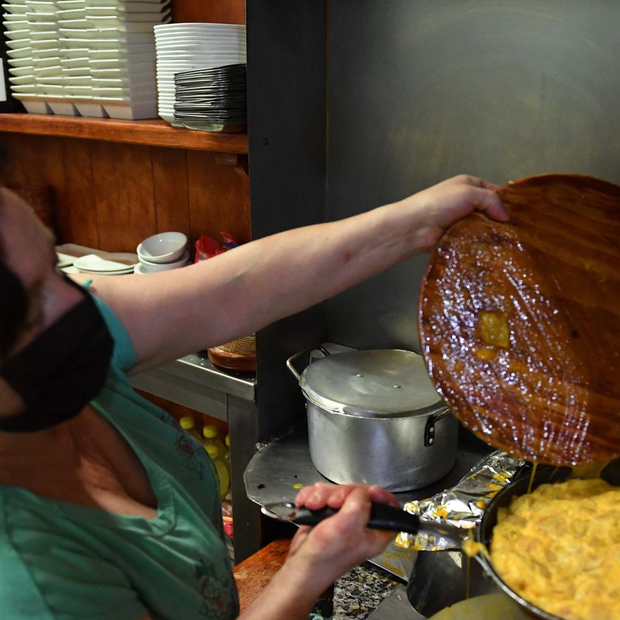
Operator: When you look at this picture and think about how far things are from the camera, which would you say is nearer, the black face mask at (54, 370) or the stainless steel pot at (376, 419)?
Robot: the black face mask
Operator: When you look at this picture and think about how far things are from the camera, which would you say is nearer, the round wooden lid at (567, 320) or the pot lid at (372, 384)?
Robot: the round wooden lid
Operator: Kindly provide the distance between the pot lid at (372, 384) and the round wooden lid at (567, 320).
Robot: around 46.8 centimetres
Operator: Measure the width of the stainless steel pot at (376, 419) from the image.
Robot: around 22.5 centimetres
